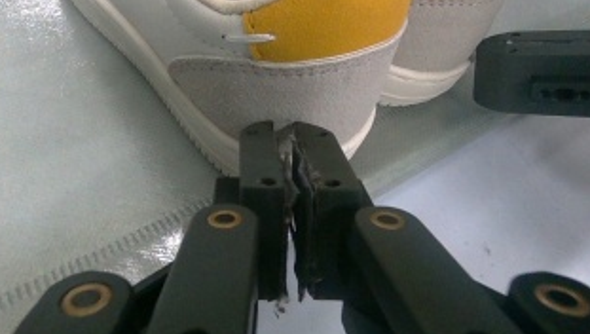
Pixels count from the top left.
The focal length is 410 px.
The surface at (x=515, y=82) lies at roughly 14.7 cm from the camera.
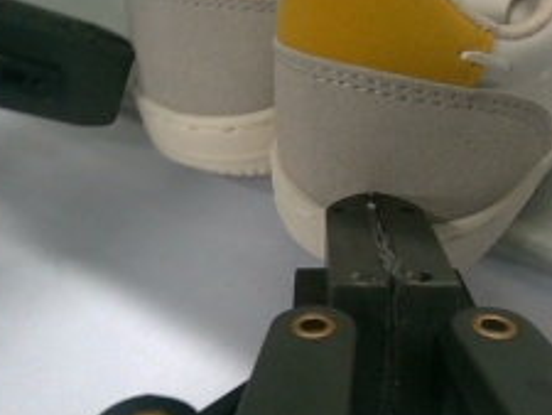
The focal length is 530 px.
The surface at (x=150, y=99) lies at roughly 16.9 cm from the camera.
